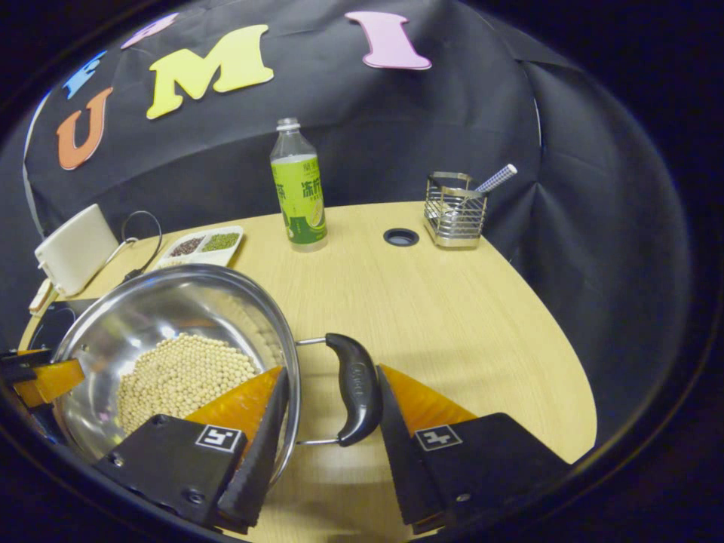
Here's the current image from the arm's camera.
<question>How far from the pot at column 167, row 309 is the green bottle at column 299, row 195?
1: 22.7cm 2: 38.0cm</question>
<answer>1</answer>
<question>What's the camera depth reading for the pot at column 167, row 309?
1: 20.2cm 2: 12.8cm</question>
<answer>1</answer>
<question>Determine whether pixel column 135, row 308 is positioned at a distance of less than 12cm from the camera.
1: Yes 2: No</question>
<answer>2</answer>
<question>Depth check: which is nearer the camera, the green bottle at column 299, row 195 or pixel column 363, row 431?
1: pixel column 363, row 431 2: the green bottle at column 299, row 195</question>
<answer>1</answer>
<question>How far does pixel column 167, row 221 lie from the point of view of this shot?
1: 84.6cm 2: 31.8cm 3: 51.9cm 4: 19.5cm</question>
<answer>3</answer>
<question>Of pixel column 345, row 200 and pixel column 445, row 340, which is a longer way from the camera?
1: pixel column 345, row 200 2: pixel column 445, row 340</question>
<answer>1</answer>
